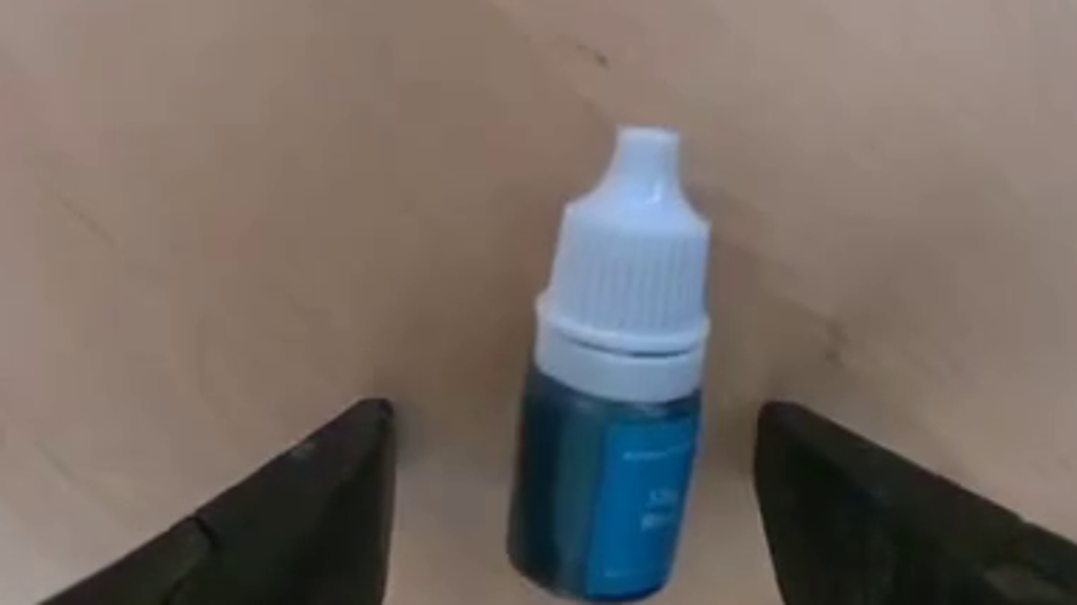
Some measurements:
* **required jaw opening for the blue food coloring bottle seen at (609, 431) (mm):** 16
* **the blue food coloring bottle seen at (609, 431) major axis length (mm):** 49
